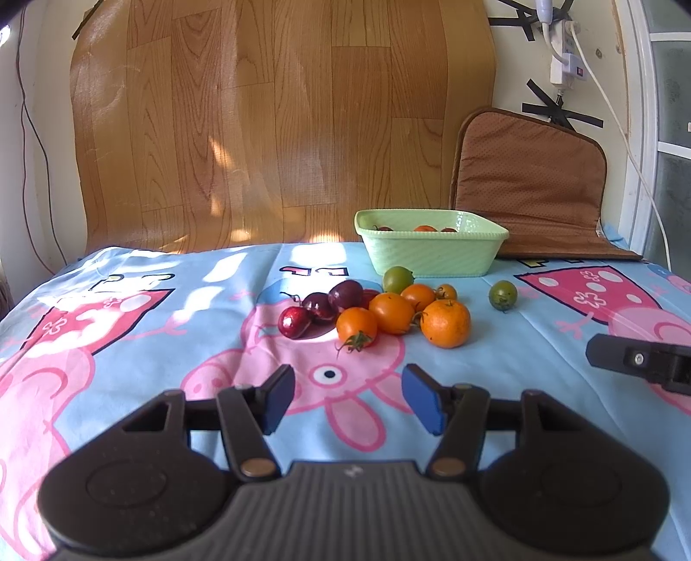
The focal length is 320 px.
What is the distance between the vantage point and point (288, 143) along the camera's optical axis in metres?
0.45

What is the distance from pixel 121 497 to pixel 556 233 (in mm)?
662

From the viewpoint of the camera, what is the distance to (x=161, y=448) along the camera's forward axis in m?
0.06

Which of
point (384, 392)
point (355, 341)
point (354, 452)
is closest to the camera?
point (354, 452)

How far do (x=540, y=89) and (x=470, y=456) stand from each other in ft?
2.13

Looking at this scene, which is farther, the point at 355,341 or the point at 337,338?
the point at 337,338

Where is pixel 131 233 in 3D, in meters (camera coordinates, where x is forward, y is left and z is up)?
(0.487, 0.414, 0.118)

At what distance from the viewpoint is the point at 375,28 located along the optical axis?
0.37 m

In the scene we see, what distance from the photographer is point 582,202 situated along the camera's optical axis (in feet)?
1.72

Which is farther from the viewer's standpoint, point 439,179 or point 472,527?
point 439,179

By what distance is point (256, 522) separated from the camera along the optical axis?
41 mm

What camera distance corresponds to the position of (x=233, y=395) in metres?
0.09

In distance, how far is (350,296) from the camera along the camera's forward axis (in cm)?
24.0

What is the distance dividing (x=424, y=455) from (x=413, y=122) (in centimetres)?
47.2

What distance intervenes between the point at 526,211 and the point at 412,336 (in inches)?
17.21

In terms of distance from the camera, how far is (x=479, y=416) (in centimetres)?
8.3

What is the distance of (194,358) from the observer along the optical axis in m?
0.21

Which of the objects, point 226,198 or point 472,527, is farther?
point 226,198

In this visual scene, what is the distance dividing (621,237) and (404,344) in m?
0.70

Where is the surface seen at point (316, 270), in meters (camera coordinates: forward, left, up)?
(0.370, 0.042, 0.030)

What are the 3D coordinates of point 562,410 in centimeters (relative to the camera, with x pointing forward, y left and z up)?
(7.1, -5.8, -3.1)

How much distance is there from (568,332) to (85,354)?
16.77 inches

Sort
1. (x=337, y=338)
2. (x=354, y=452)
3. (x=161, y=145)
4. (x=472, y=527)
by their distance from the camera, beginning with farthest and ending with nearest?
(x=161, y=145) → (x=337, y=338) → (x=354, y=452) → (x=472, y=527)
